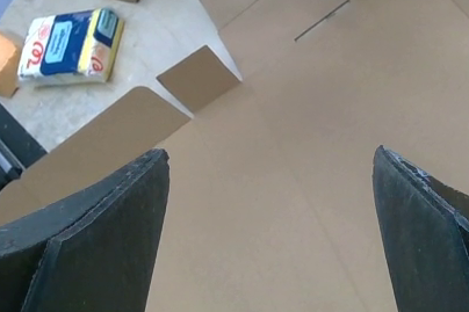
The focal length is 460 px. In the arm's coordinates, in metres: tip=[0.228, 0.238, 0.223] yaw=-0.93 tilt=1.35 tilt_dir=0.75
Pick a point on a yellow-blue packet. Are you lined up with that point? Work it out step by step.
Yellow-blue packet: pixel (66, 44)
Where the gripper would land if it went straight down: (403, 245)
Gap right in the image ≈ -0.332 m
Gap up in the image ≈ 0.233 m
Image right, in the arm's axes = (cos(yaw), sin(yaw)) = (cos(-0.93), sin(-0.93)) = (0.598, -0.802)
Image up, in the arm's axes = (-sin(yaw), cos(yaw)) = (0.802, 0.598)
Move = gap right · image right + gap up · image up = -0.332 · (0.598, -0.802) + 0.233 · (0.802, 0.598) = (-0.012, 0.406) m
Target = tip + move = (0.228, 0.238) + (-0.012, 0.406) = (0.216, 0.644) m
Length of the move = √((-0.012)² + 0.406²) = 0.406 m
Lined up (within 0.02 m)? 0.406 ≥ 0.02, so no
